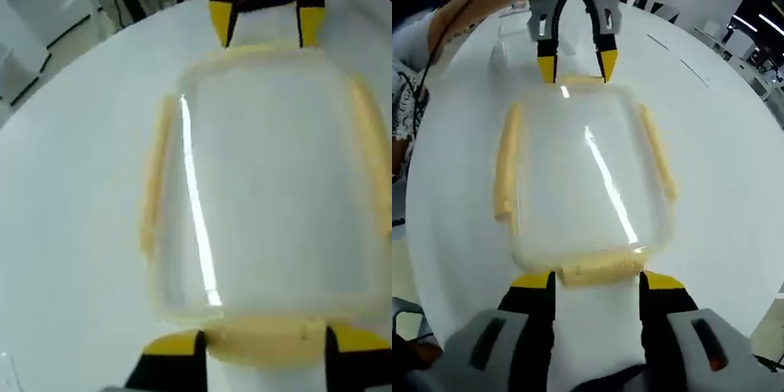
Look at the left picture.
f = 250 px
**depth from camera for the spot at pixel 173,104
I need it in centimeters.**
Approximately 20.4 cm.

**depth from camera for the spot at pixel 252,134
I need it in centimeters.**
Approximately 16.2 cm.

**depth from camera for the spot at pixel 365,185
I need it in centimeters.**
Approximately 12.0 cm.

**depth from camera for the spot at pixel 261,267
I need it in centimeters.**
Approximately 12.8 cm.

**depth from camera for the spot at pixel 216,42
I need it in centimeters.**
Approximately 22.5 cm.

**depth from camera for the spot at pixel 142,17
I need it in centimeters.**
Approximately 53.0 cm.

